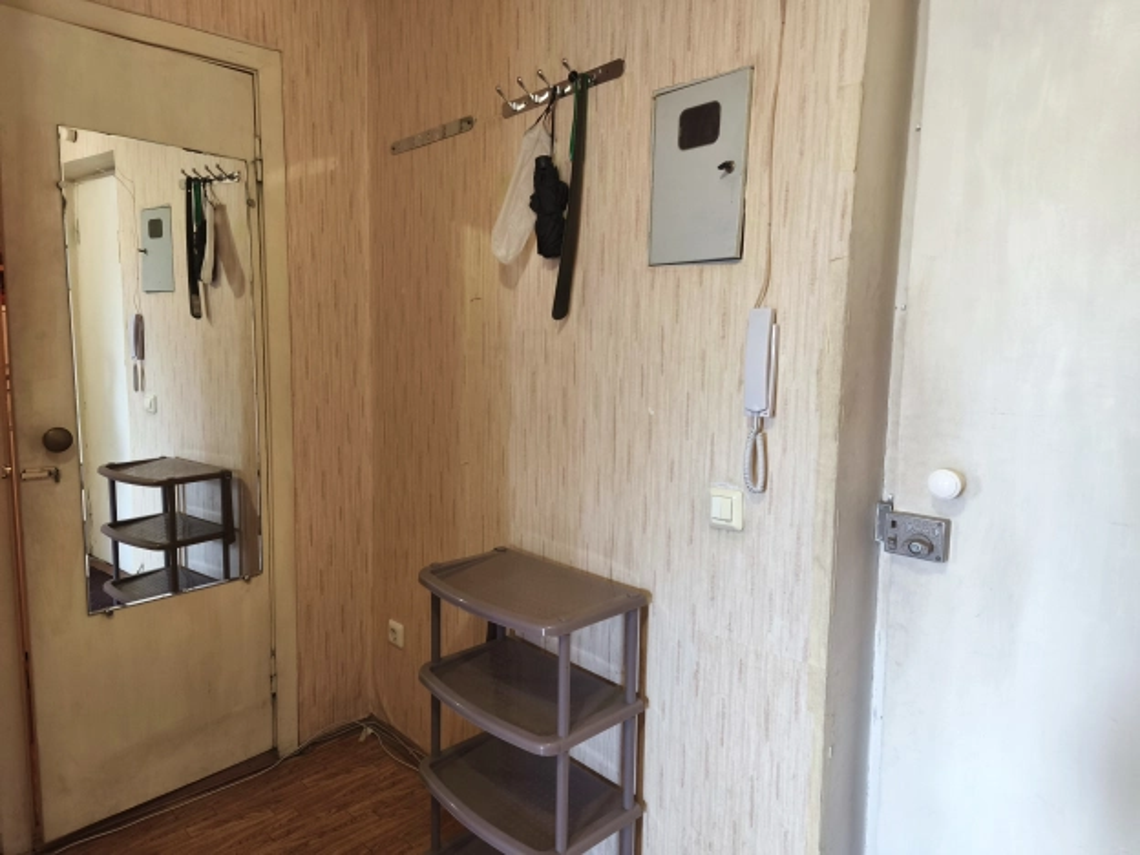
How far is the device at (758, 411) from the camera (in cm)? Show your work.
Endpoints: (763, 307), (755, 494)
Actual size ≈ 34.1 cm
Size in the image = √((763 - 755)² + (494 - 307)²) = 187 px
Focal length ≈ 760 px
Distance from the camera = focal length · actual size / size in the image = 760 · 34.1 / 187 = 138.6 cm
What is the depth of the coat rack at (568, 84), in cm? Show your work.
Endpoints: (501, 105), (622, 58)
Actual size ≈ 29.2 cm
Size in the image = √((622 - 501)² + (105 - 58)²) = 130 px
Distance from the camera = focal length · actual size / size in the image = 760 · 29.2 / 130 = 170.7 cm
